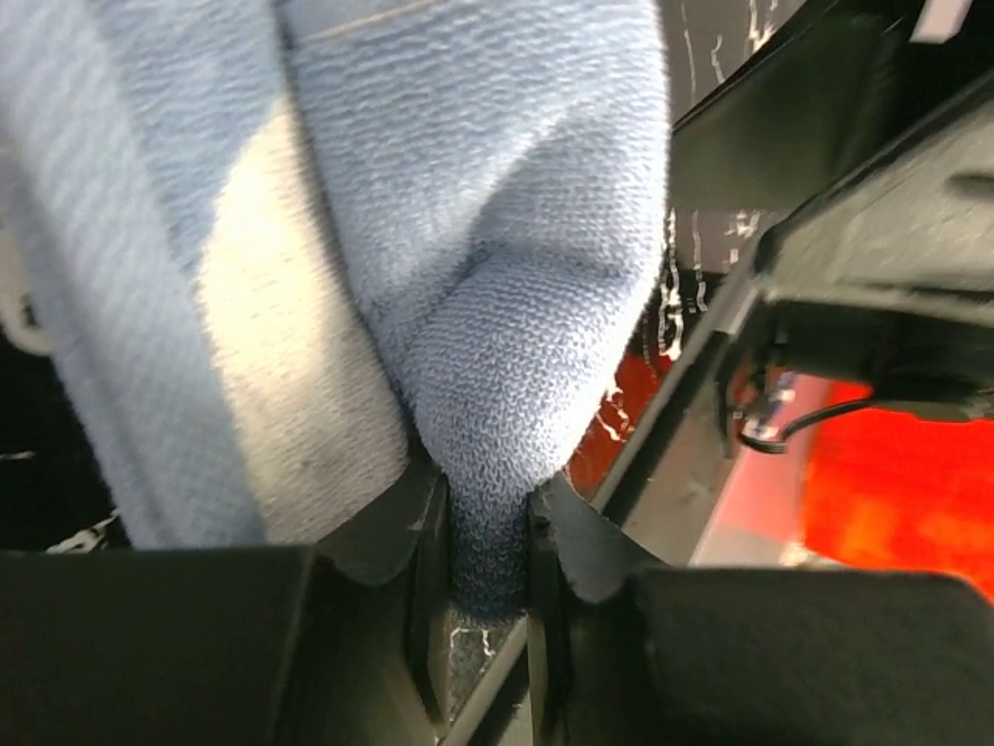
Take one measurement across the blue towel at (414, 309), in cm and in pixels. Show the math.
True size ≈ 9.8 cm
Opposite edges: (36, 309), (640, 309)
Apparent size = 640 - 36 = 604 px
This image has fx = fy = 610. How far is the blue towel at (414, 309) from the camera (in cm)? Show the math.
Depth = focal length · true size / apparent size = 610 · 9.8 / 604 = 9.9 cm
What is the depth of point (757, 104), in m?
0.163
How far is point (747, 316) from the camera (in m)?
0.370
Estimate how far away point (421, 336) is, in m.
0.116
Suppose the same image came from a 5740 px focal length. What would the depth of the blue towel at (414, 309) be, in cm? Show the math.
Depth = focal length · true size / apparent size = 5740 · 9.8 / 604 = 93.1 cm
